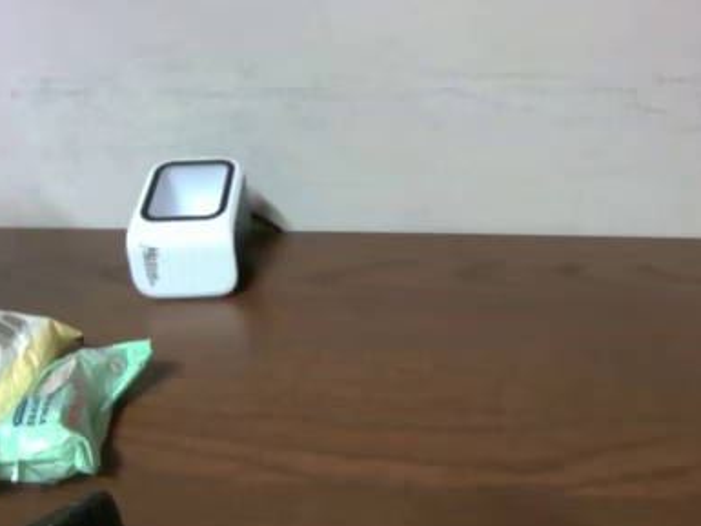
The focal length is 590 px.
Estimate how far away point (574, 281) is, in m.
0.51
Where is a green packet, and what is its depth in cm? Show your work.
Location: (44, 443)
Opposite edges: (11, 481), (148, 340)
Size in pixels = sqrt((148 - 11)^2 + (481 - 340)^2) = 197 px
Actual size: about 11.0 cm
Distance = focal length * actual size / size in pixels = 590 * 11.0 / 197 = 32.9 cm
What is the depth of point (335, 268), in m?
0.54
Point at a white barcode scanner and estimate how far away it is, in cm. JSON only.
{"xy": [190, 221], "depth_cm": 47.5}
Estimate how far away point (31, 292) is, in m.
0.52
